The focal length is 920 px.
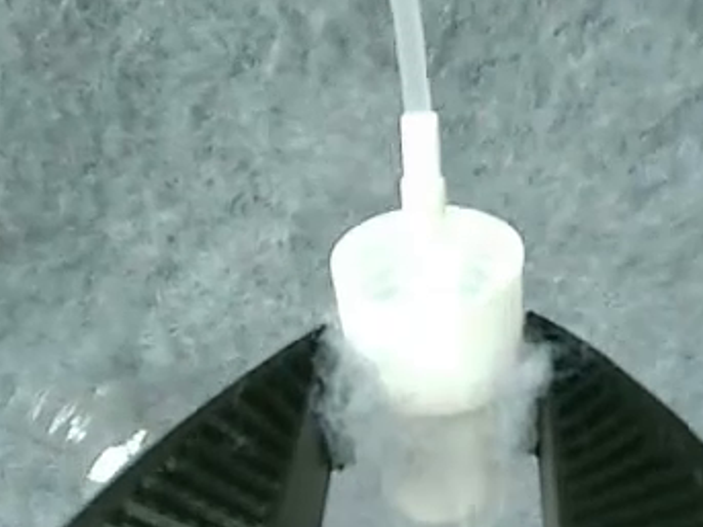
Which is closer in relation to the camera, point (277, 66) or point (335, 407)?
point (335, 407)

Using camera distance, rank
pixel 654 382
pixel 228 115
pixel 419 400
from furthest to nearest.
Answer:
pixel 654 382
pixel 228 115
pixel 419 400

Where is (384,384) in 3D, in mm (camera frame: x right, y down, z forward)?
(4, 16, 121)

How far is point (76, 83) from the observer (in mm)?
214

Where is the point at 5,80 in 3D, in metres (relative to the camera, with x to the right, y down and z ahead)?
(-0.078, -0.042, 0.215)

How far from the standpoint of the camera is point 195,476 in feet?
0.339

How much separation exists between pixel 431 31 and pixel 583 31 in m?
0.033

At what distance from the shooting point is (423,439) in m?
0.122

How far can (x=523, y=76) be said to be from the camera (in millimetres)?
202

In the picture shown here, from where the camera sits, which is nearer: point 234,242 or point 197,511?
point 197,511

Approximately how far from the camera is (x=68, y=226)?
0.232 m

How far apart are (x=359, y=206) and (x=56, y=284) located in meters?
0.080

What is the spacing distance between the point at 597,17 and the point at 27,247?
0.147m

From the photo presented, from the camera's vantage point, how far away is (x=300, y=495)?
10.7cm

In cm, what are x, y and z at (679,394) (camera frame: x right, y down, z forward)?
(8.5, 3.4, 23.6)

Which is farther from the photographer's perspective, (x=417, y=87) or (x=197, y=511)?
(x=417, y=87)

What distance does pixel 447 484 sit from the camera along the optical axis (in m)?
0.124

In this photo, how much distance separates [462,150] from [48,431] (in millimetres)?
139

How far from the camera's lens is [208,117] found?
0.703 feet

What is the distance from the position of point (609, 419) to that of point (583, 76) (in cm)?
11.1

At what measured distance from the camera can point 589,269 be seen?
0.222 meters

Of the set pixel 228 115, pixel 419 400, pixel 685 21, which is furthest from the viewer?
pixel 228 115

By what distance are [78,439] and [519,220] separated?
135 mm
